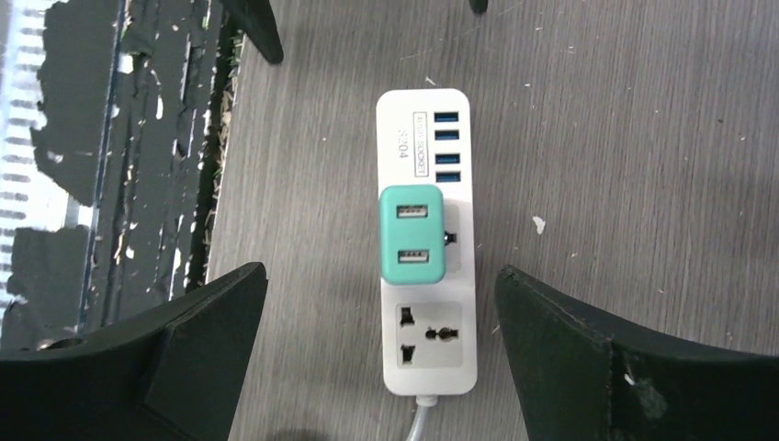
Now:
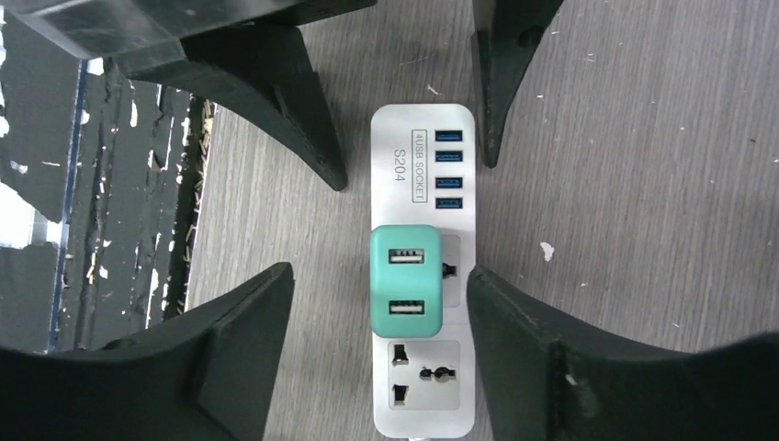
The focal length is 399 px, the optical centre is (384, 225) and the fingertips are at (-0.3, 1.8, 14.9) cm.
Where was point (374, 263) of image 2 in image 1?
[384, 217]
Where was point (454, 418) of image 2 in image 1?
[457, 375]
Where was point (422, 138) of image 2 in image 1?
[422, 119]
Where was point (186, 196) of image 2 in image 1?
[206, 182]
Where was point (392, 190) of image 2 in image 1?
[396, 166]
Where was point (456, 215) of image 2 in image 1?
[454, 187]
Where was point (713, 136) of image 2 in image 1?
[684, 117]
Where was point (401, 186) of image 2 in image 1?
[405, 163]
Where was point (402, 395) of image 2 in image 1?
[410, 355]
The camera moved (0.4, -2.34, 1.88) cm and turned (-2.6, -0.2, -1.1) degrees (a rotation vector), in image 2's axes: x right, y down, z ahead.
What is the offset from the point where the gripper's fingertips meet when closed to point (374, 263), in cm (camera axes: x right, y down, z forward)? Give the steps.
Match in image 1: (384, 217)
Lens distortion: small
Without the rotation = (384, 217) rotated by (2.6, 0.2, 1.1) degrees = (386, 199)
Disparity in y = 199 − 263 = -64 px
Pixels from centre = 199 − 225 = -26 px
Depth = (focal length × move down − pixels from centre × move ahead) ÷ disparity = (399 × (-2.34) − (-26) × 1.88) ÷ (-64) = (-933.66 − (-48.88)) ÷ (-64) = -884.78 ÷ (-64) = 13.8 cm
Right of the camera = (x − centre x) × depth ÷ focal length = (374 − 384) × 13.8 ÷ 399 = -0.3 cm
Down from the camera = (y − centre y) × depth ÷ focal length = (263 − 225) × 13.8 ÷ 399 = 1.3 cm
Offset = (right, down, depth) − fingertips = (-0.3, 1.3, 13.8) − (-0.3, 1.8, 14.9) = (0.0, -0.5, -1.1) cm
Is that point where the fingertips would close? maybe
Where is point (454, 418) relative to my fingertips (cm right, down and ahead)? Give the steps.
Match in image 1: (457, 375)
Lens distortion: small
Without the rotation = (457, 375) rotated by (2.6, 0.2, 1.1) degrees = (455, 356)
Disparity in y = 356 − 418 = -62 px
Pixels from centre = 356 − 225 = 131 px
Depth = (focal length × move down − pixels from centre × move ahead) ÷ disparity = (399 × (-2.34) − 131 × 1.88) ÷ (-62) = (-933.66 − 246.28) ÷ (-62) = -1179.94 ÷ (-62) = 19.0 cm
Right of the camera = (x − centre x) × depth ÷ focal length = (454 − 384) × 19.0 ÷ 399 = 3.3 cm
Down from the camera = (y − centre y) × depth ÷ focal length = (418 − 225) × 19.0 ÷ 399 = 9.2 cm
Offset = (right, down, depth) − fingertips = (3.3, 9.2, 19.0) − (-0.3, 1.8, 14.9) = (3.6, 7.4, 4.1) cm
Is that point where the fingertips would close? no
